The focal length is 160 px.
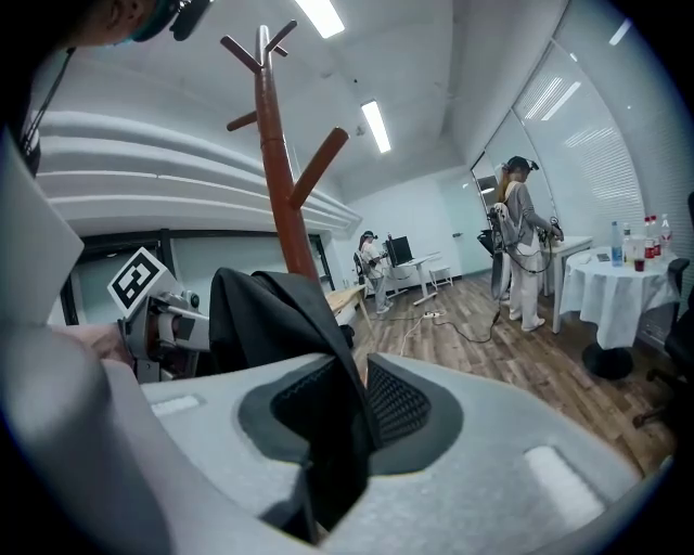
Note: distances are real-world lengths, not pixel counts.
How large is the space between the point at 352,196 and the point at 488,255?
12.196ft

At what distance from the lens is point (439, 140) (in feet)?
10.233

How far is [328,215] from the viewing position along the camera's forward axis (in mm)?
3075

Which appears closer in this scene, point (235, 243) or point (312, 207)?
point (235, 243)

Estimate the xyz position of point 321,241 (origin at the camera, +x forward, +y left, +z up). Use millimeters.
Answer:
(3517, 604, 717)

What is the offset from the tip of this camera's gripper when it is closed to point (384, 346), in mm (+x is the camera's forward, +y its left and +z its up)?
(1830, -451, -860)

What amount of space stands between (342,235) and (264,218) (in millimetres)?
2307

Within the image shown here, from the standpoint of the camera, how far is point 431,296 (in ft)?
9.838

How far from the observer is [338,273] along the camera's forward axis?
3499mm

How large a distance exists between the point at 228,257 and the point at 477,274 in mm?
4768

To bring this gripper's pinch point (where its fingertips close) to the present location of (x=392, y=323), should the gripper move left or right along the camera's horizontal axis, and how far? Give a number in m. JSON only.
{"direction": "right", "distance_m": 0.695}

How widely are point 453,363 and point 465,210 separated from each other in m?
3.498

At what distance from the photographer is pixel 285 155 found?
0.165 metres

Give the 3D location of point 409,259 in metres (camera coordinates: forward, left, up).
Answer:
(3.150, -1.203, 0.285)

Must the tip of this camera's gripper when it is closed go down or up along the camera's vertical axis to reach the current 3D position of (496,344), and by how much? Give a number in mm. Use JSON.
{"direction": "down", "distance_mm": 633}

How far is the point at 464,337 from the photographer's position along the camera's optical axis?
5.029ft

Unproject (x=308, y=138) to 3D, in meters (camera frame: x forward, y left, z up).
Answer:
(2.462, 0.746, 2.499)

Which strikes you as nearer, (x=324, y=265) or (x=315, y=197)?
(x=315, y=197)

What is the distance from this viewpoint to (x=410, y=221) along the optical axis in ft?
12.313

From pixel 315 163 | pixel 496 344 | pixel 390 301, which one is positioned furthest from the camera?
pixel 390 301

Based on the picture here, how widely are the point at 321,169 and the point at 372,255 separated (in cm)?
282.1

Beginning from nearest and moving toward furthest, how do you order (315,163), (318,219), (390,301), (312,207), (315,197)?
(315,163)
(315,197)
(312,207)
(318,219)
(390,301)

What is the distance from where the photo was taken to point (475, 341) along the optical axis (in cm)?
138.1

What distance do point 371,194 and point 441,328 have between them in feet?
11.664

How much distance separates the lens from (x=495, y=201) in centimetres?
266.8

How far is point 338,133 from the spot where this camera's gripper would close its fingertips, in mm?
187

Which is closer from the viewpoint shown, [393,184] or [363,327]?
[363,327]
